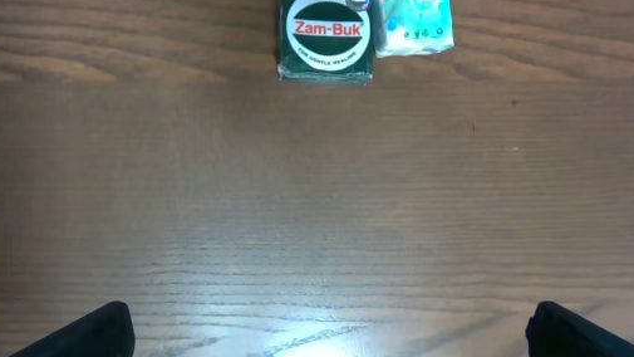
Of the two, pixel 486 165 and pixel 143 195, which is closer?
pixel 143 195

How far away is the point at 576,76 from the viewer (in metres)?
0.313

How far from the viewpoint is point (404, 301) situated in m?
0.304

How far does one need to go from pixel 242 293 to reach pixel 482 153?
206 millimetres

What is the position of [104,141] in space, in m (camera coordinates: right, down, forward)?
(-0.145, -0.025, 0.282)

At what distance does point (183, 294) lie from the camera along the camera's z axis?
0.289m

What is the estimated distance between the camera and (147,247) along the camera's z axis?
11.27 inches

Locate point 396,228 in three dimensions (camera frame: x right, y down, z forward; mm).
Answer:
(59, 37, 302)

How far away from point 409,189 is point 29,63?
277 millimetres

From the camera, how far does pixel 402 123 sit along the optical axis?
301 millimetres

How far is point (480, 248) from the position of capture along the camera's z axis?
1.013 ft

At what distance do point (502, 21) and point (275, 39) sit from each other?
0.173 m

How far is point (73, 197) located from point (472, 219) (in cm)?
28.7

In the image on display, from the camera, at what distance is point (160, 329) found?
0.288 meters

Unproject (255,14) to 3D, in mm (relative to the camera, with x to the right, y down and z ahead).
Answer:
(-43, -116, 290)

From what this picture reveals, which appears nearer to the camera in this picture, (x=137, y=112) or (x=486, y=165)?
(x=137, y=112)

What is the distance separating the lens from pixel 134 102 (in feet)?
0.931

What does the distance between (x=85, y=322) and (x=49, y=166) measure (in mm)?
242

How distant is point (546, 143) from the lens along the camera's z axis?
31.2 cm

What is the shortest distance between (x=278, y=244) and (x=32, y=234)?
0.166 m

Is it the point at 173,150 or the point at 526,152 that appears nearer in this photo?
the point at 173,150
